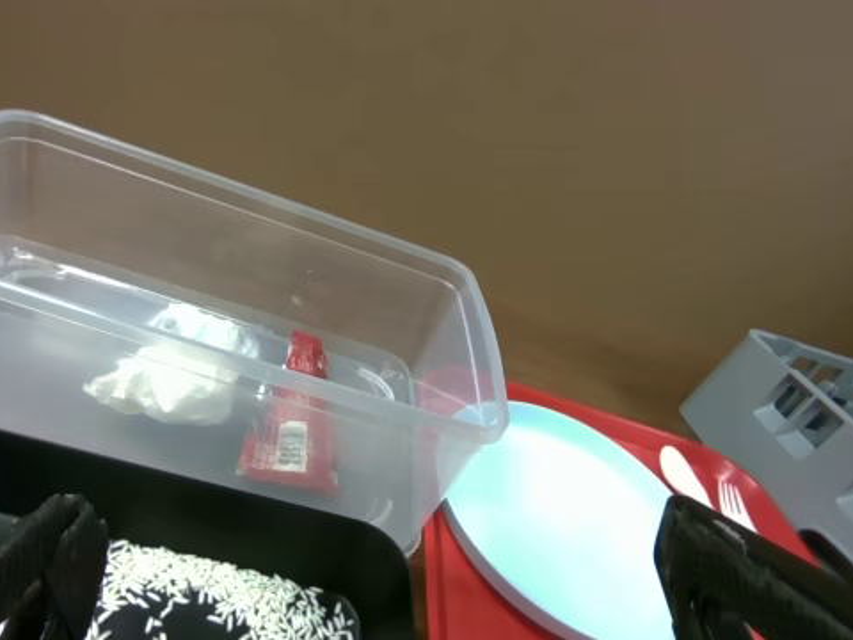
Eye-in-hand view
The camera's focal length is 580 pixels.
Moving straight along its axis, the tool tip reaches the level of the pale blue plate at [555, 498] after 22 cm.
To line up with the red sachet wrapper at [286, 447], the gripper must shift left.
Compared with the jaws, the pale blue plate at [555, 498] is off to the right.
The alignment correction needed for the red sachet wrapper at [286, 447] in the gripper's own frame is 4 cm left and 9 cm down.
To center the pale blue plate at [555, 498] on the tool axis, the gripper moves 11 cm right and 20 cm down.
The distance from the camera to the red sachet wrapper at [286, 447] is 26 cm.
